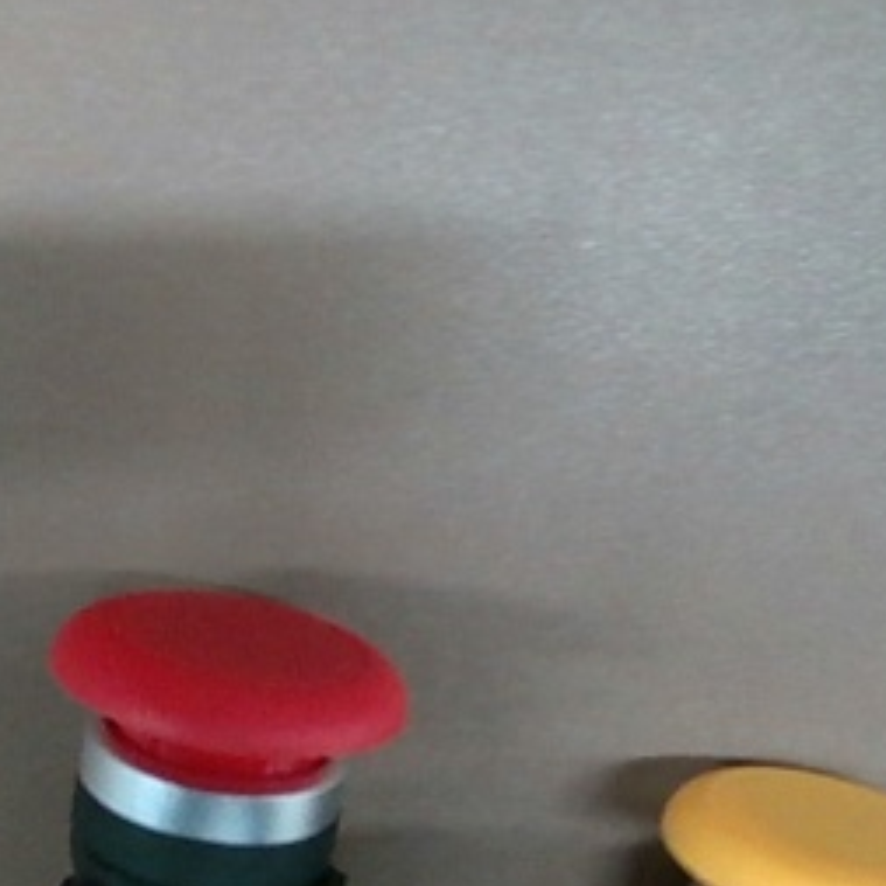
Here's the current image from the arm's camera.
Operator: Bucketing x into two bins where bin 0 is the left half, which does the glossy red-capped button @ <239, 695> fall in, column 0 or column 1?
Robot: column 0
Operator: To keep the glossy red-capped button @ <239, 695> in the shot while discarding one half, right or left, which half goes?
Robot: right
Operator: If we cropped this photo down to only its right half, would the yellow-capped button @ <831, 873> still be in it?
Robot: yes
